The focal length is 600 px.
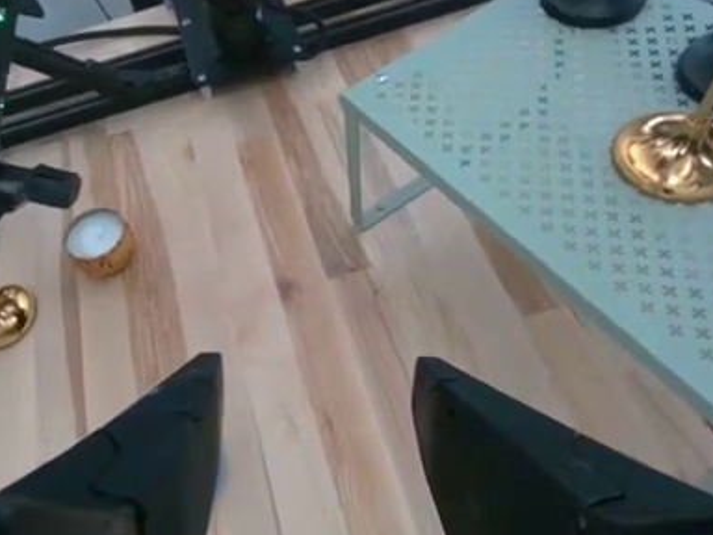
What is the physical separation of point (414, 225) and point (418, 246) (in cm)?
2.2

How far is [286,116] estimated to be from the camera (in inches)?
24.94

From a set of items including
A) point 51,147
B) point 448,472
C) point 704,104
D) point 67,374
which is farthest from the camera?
point 51,147

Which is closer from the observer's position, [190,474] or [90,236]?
[190,474]

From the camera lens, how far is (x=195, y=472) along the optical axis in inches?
3.09

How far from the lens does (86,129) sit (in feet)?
2.12

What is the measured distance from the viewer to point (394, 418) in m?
0.45

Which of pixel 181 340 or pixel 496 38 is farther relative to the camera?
pixel 181 340

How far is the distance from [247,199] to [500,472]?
1.707ft

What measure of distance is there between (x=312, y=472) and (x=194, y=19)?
20.98 inches

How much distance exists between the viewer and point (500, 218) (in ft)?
1.18

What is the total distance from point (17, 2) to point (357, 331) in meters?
0.35

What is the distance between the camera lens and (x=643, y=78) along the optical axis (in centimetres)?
41.4

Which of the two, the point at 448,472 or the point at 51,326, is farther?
the point at 51,326

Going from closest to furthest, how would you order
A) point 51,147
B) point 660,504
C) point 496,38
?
point 660,504, point 496,38, point 51,147

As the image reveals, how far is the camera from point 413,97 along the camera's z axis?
41.6 cm

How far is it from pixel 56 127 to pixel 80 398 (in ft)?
1.11

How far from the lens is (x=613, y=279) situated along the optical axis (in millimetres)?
336

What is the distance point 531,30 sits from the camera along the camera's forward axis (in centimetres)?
44.5

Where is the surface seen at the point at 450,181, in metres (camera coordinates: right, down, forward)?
(0.055, -0.052, 0.376)

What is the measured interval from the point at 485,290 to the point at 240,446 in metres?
0.23

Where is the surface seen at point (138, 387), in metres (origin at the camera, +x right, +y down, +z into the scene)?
(-0.179, 0.099, 0.474)

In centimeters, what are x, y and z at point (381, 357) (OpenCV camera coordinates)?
(1.8, 7.1, 48.1)
